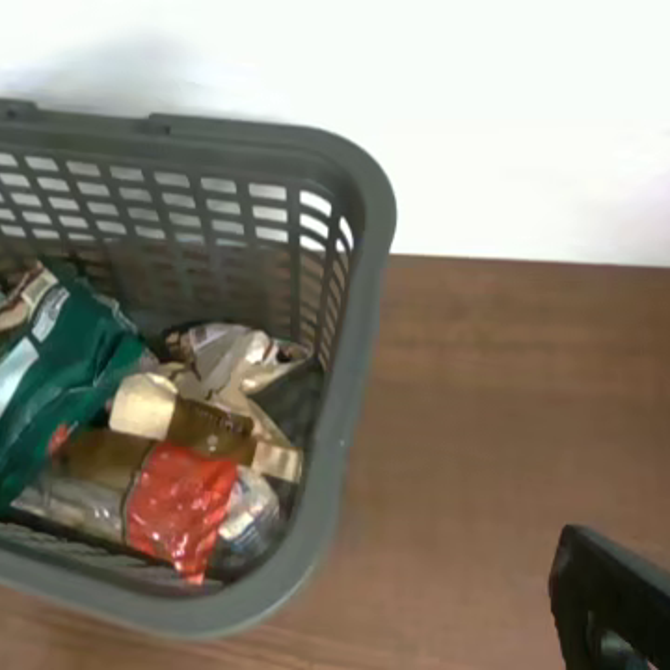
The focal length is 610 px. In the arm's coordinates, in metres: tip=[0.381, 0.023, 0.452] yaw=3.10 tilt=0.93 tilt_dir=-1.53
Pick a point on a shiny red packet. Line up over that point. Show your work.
Shiny red packet: at (179, 495)
Where the gripper would land: (315, 640)
Offset right in the picture ≈ -0.094 m
Offset up in the picture ≈ 0.093 m
Picture right, in the arm's axes = (cos(yaw), sin(yaw)) = (cos(3.10), sin(3.10)) = (-0.999, 0.042)
Picture up, in the arm's axes = (-sin(yaw), cos(yaw)) = (-0.042, -0.999)
Move = offset right × picture right + offset up × picture up = -0.094 × (-0.999, 0.042) + 0.093 × (-0.042, -0.999) = (0.090, -0.097) m
Goal = tip + move = (0.381, 0.023) + (0.090, -0.097) = (0.471, -0.074) m
Length of the move = √(0.090² + (-0.097)²) = 0.132 m
Already lined up (within 0.02 m)? 0.132 ≥ 0.02, so no
